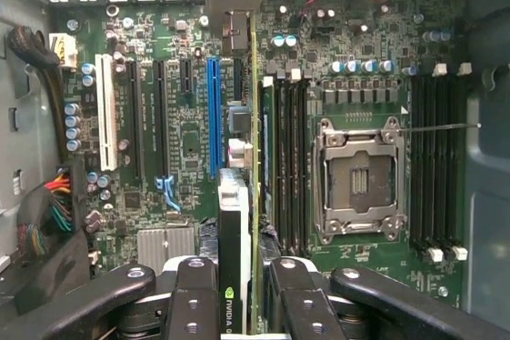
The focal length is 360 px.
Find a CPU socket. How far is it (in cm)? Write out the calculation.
Pixel: (359, 163)
Edge pixels: (357, 130), (359, 233)
Size in pixels = √((359 - 357)² + (233 - 130)²) = 103 px
Real size ≈ 8.3 cm
Depth = focal length · real size / size in pixels = 360 · 8.3 / 103 = 29.0 cm
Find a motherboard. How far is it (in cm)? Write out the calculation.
Pixel: (361, 75)
Edge pixels: (70, 152), (464, 139)
Size in pixels = √((464 - 70)² + (152 - 139)²) = 394 px
Real size ≈ 31.5 cm
Depth = focal length · real size / size in pixels = 360 · 31.5 / 394 = 28.8 cm
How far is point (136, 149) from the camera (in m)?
0.276
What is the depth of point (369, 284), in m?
0.094
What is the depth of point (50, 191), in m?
0.230
